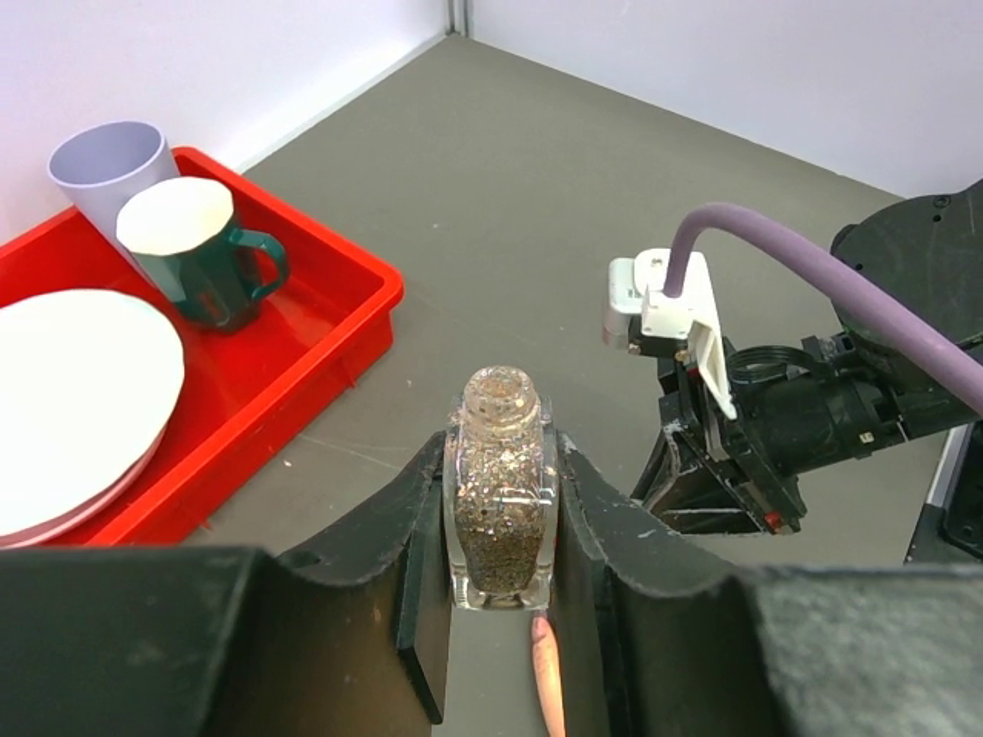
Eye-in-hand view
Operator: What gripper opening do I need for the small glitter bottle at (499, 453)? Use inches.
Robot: 0.8 inches.
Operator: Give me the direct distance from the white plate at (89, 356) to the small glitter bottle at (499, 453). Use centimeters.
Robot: 49.4 centimeters.
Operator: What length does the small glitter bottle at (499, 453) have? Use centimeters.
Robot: 4.5 centimeters.
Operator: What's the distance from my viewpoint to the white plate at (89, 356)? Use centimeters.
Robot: 47.3 centimeters.
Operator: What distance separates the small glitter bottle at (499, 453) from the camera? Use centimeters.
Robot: 10.4 centimeters.
